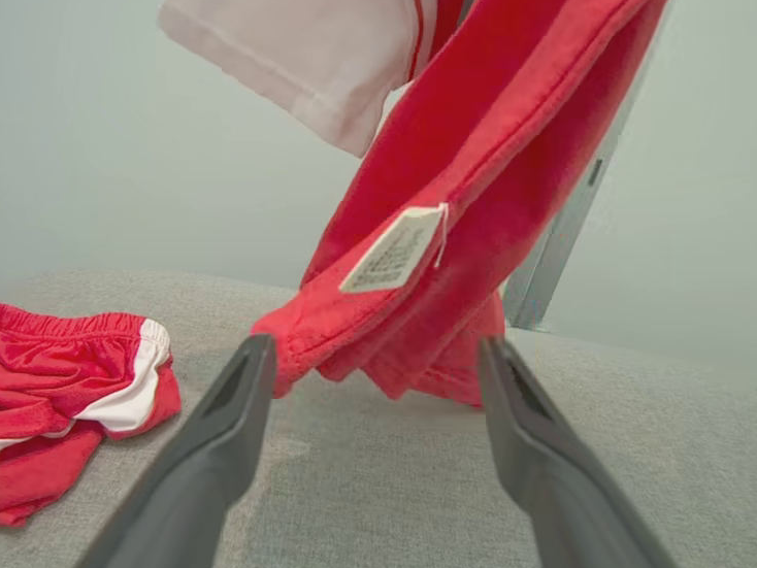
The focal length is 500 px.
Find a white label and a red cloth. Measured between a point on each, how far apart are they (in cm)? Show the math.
White label: at (383, 270), depth ≈ 13.5 cm
Red cloth: at (498, 123), depth ≈ 12.1 cm
Gap across the image ≈ 4.4 cm
Depth gap = 13.5 - 12.1 = 1.4 cm
Straight-line distance = √(gap across the image² + depth gap²) = √(4.4² + 1.4²) = 4.6 cm
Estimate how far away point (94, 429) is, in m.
0.26
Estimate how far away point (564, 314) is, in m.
0.79
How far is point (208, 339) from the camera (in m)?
0.36
